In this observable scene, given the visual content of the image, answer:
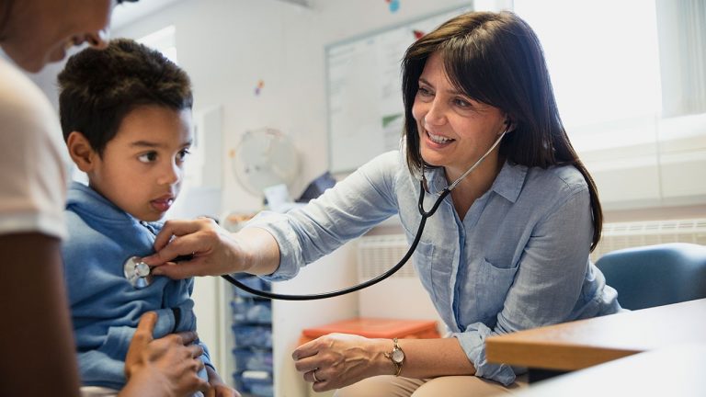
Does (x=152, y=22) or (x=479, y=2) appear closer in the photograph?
(x=479, y=2)

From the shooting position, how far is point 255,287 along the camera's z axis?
272 centimetres

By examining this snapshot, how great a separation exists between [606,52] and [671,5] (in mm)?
304

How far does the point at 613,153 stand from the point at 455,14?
3.42ft

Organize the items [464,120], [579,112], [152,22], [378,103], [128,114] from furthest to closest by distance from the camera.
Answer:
[152,22], [378,103], [579,112], [464,120], [128,114]

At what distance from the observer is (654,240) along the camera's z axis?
217 centimetres

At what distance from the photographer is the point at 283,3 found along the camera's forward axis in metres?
3.67

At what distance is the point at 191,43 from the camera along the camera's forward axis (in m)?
4.30

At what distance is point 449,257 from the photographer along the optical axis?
1324mm

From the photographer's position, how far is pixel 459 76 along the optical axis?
1.23 metres

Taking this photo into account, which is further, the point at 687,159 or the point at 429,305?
the point at 429,305

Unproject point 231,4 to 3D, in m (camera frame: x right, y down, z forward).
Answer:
(-0.82, -1.31, 4.00)

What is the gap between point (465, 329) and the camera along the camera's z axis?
4.36ft

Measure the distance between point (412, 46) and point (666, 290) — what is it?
2.66ft

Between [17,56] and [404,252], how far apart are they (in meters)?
2.39

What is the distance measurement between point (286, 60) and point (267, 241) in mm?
2526

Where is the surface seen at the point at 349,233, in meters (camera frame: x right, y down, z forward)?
(-0.01, 0.09, 1.49)

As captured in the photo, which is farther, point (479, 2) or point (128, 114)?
point (479, 2)

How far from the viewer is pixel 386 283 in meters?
2.97

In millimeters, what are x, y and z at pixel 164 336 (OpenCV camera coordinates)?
(-312, 229, 978)

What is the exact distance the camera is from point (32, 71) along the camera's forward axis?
0.64 metres

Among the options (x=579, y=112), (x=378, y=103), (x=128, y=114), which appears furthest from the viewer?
(x=378, y=103)

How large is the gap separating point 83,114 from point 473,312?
876 mm
